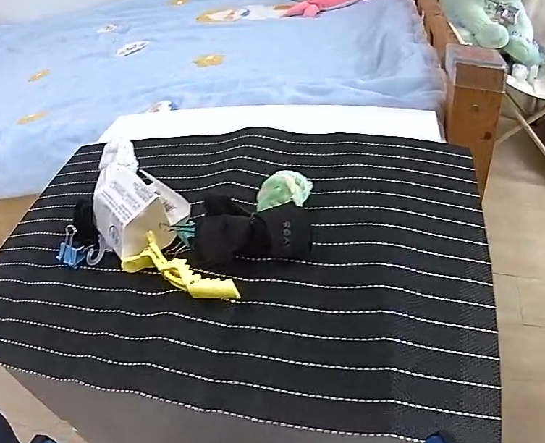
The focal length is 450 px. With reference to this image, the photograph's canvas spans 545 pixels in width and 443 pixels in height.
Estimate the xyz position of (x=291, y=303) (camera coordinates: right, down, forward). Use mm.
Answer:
(12, 53, 285)

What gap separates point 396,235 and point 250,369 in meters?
0.15

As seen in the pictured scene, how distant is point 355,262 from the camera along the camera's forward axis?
30.6 cm

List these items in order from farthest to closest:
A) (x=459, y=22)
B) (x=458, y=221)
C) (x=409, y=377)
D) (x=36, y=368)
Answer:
(x=459, y=22), (x=458, y=221), (x=36, y=368), (x=409, y=377)

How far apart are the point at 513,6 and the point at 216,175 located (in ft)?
3.39

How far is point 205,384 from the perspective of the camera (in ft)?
0.81

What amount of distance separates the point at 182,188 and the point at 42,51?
50.08 inches

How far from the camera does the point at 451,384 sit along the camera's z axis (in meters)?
0.23

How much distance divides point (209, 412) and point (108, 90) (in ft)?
2.52

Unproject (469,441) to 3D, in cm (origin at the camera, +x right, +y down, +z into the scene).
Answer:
(10.8, 11.1, 20.0)

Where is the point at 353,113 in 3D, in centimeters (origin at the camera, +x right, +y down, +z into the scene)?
(8.9, -12.1, 47.7)

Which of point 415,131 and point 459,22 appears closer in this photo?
point 415,131

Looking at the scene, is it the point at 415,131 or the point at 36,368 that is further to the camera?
the point at 415,131

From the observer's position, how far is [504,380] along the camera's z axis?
71.3 cm

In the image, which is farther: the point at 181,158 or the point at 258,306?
the point at 181,158

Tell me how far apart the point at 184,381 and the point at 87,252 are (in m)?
0.16

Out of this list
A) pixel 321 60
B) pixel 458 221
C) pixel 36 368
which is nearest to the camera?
pixel 36 368

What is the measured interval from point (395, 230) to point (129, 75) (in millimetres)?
759

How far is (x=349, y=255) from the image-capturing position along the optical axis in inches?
12.28

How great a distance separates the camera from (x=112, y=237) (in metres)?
0.33

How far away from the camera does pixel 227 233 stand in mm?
304

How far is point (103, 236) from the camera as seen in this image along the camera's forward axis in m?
0.34

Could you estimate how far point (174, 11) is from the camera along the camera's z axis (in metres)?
1.31
